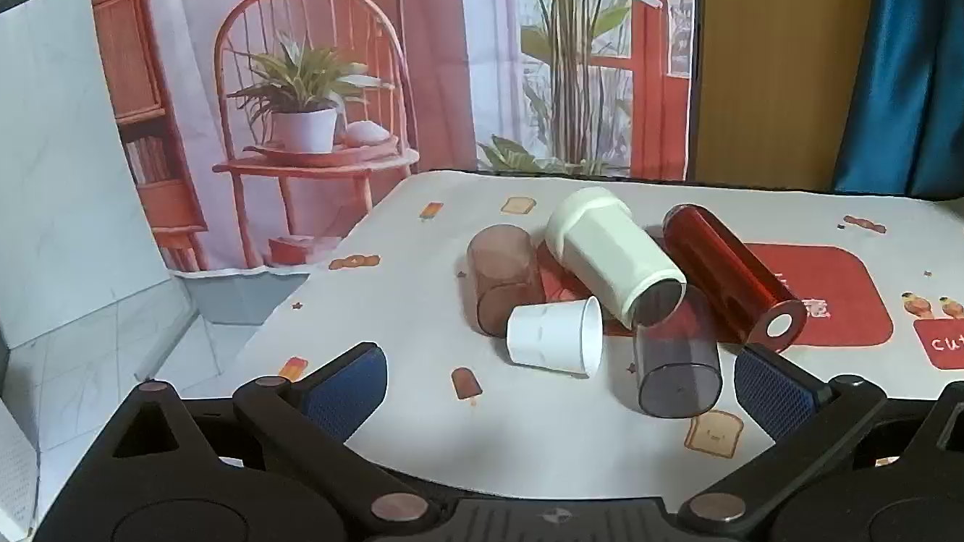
1. In the wrist camera image, does the dark grey translucent cup near (677, 368) need to be moved right or left to be at the brown translucent cup near (503, 277)?
left
2. The small white cup near (556, 333) is the destination. Which way should the shiny red cup near (733, 284) be pushed: left or right?
left
3. Hey, can you tell me if the small white cup near (556, 333) is wider than 30 millimetres?
yes
4. which way does the dark grey translucent cup near (677, 368) move in the image to get to the brown translucent cup near (503, 277), up or down?
up
5. Determine whether the shiny red cup near (733, 284) is down or up from the dark grey translucent cup near (677, 368) in the image.
up
6. Considering only the image's vertical axis, to reach the tall white cup near (615, 267), which way does the dark grey translucent cup near (677, 368) need to move?
up
